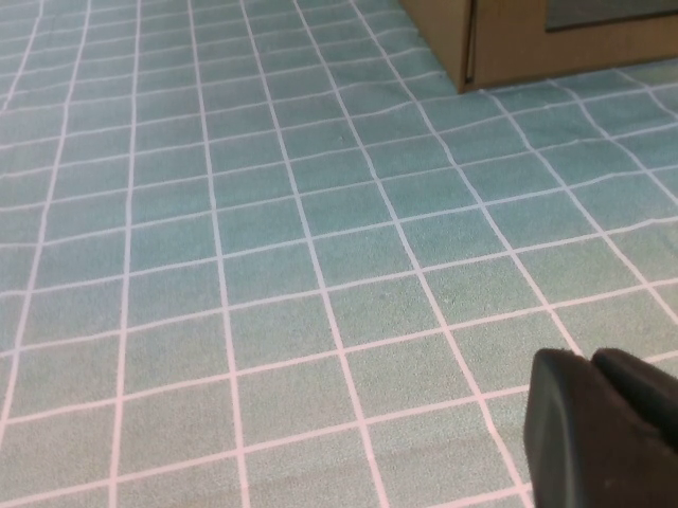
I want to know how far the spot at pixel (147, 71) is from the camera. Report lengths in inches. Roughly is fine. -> 20in
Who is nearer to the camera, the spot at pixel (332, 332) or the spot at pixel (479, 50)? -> the spot at pixel (332, 332)
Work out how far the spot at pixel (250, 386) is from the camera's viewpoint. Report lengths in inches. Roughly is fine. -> 11in
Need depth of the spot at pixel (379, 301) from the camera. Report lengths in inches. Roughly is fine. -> 12in
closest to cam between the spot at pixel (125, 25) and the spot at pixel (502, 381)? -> the spot at pixel (502, 381)
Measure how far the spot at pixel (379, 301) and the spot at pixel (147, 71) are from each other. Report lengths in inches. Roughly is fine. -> 12in
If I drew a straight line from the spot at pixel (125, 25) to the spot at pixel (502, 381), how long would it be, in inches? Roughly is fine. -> 19in
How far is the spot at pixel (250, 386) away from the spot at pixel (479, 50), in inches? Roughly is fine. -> 11in
